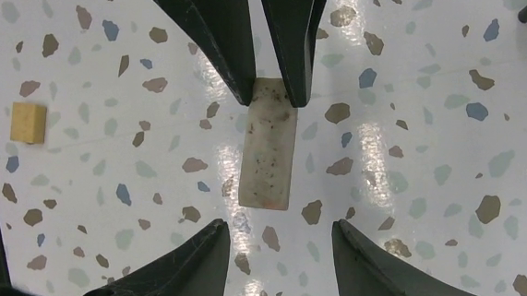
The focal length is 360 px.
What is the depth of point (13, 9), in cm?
30.5
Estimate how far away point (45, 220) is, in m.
0.313
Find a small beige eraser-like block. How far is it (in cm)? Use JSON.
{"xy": [28, 125], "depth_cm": 29.6}
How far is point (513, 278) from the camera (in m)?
0.261
